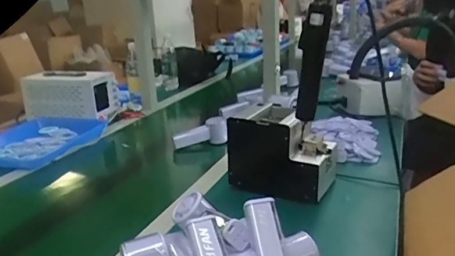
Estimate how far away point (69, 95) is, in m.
1.266
